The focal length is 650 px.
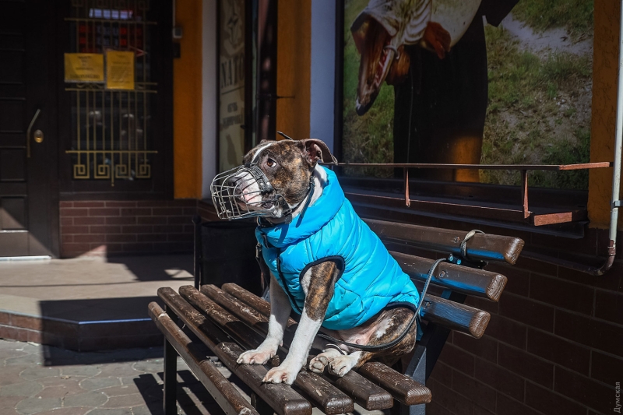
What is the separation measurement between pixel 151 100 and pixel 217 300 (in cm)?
501

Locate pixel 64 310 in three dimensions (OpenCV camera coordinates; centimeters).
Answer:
(-196, 81, 511)

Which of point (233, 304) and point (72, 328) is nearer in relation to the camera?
point (233, 304)

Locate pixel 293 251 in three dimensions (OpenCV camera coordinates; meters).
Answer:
(-0.06, 0.16, 2.32)

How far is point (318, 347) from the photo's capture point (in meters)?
2.61

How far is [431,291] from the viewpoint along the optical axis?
11.5ft

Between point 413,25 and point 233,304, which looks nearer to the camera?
point 233,304

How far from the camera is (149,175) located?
7.97 m

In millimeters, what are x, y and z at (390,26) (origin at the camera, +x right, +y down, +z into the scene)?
(564, -1288, 4602)

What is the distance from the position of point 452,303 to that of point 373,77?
2.70m

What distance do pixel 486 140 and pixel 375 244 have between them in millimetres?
1430

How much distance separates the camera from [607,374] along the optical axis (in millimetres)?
2572

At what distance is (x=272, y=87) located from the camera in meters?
5.36

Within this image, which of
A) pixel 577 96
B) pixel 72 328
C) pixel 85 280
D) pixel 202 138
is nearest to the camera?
pixel 577 96

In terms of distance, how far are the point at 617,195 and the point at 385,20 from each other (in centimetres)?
260

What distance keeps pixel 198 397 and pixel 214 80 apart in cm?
486

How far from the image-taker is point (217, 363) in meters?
4.49

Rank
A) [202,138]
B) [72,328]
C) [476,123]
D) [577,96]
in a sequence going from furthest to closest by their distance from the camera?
[202,138]
[72,328]
[476,123]
[577,96]

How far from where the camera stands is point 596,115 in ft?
8.80

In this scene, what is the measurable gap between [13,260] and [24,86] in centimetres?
201

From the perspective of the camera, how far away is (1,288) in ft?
19.3

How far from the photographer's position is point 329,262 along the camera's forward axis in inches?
91.7

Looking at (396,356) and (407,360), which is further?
(407,360)
